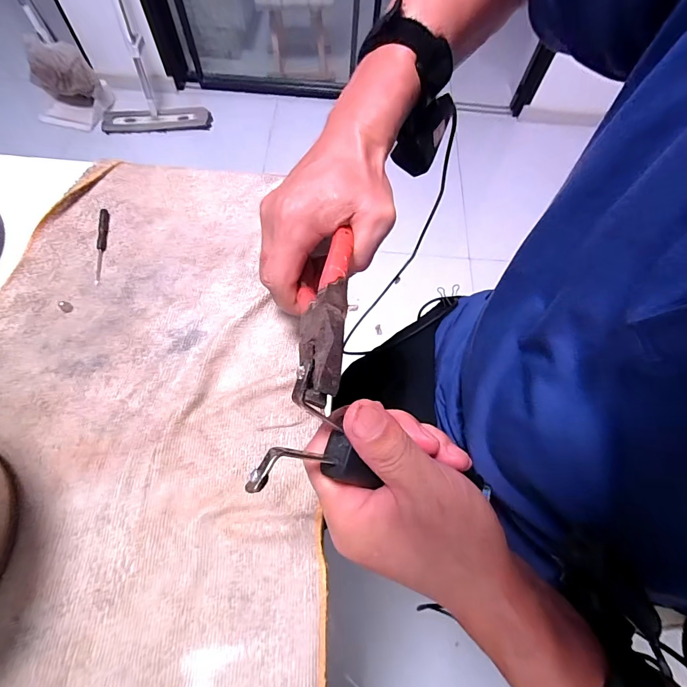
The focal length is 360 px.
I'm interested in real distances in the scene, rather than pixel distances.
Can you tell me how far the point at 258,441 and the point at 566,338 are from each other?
9.11 inches

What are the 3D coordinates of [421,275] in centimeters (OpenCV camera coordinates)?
(26.9, -23.3, 125.2)

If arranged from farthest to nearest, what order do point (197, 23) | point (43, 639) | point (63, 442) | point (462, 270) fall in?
point (197, 23), point (462, 270), point (63, 442), point (43, 639)

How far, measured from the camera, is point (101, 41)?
1.320 metres

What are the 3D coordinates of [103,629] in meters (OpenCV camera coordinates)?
(-0.145, 0.172, 0.219)

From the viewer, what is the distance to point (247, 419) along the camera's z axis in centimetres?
27.8

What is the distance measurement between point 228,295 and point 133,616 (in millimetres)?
233

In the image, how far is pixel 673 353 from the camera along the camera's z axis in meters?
0.187

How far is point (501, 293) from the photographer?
1.035 ft

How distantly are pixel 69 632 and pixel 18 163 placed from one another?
0.434 meters

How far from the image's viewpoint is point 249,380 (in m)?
0.290

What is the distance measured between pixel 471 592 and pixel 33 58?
1947mm

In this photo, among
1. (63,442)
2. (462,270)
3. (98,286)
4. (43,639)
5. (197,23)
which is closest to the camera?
(43,639)

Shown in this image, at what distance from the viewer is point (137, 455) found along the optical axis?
26.1 cm

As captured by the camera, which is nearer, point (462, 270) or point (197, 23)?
point (462, 270)

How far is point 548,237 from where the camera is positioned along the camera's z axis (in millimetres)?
266

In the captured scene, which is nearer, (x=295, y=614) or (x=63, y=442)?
(x=295, y=614)

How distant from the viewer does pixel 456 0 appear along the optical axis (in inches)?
10.06

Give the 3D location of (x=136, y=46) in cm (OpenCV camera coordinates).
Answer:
(-68.3, -98.1, 120.1)

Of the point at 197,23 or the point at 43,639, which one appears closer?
the point at 43,639

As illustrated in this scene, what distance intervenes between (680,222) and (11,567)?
43.0 centimetres

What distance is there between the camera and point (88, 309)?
0.309 metres

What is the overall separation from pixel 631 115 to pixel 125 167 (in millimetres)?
428
